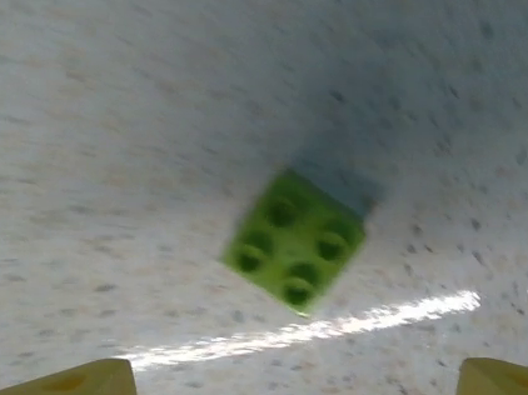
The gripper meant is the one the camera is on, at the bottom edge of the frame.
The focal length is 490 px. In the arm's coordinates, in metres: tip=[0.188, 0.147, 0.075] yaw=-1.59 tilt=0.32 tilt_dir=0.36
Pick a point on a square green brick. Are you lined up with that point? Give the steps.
Square green brick: at (297, 238)
Going straight down, the gripper lands at: (315, 296)
Gap right in the picture ~ -0.004 m
Gap up in the picture ~ 0.017 m
Picture right, in the arm's axes = (cos(yaw), sin(yaw)) = (cos(-1.59), sin(-1.59)) = (-0.019, -1.000)
Picture up, in the arm's axes = (-sin(yaw), cos(yaw)) = (1.000, -0.019)
Move = gap right * picture right + gap up * picture up = -0.004 * (-0.019, -1.000) + 0.017 * (1.000, -0.019) = (0.017, 0.004) m
New position = tip + move = (0.188, 0.147) + (0.017, 0.004) = (0.205, 0.151) m
Distance to move = sqrt(0.017**2 + 0.004**2) = 0.017 m
Lined up (within 0.02 m)? 0.017 < 0.02, so yes
